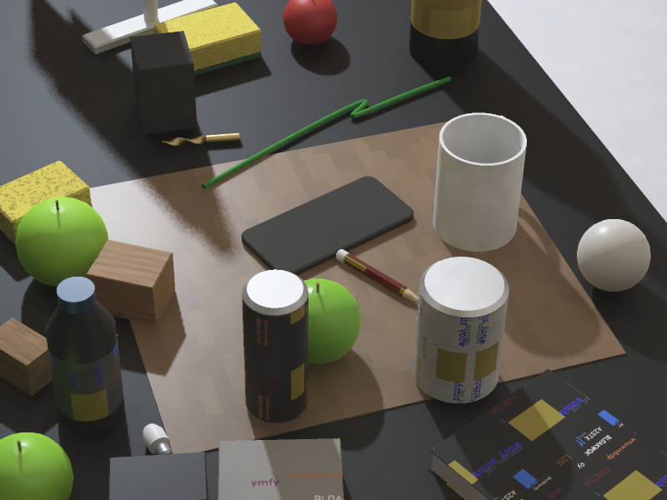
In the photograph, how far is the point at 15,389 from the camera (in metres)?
1.329

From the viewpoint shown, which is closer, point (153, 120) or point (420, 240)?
point (420, 240)

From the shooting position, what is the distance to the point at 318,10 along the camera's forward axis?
1.697 metres

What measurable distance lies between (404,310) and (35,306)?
0.337 metres

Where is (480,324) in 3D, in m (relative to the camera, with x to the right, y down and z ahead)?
(0.120, 0.061, 1.257)

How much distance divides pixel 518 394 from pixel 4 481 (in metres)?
0.428

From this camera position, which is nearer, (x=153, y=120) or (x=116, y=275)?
(x=116, y=275)

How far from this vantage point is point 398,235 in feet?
4.880

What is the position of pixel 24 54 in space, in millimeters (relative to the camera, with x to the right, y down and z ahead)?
(-342, -217, 1712)

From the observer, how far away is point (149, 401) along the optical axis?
1.321 m

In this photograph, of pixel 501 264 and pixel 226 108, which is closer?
pixel 501 264

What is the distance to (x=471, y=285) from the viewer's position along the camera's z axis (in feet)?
4.173

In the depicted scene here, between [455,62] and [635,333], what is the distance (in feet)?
1.437

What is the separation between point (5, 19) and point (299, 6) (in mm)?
344

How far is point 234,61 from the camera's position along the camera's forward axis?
66.90 inches

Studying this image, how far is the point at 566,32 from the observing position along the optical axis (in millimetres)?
2994

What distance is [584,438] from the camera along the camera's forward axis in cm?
126.3
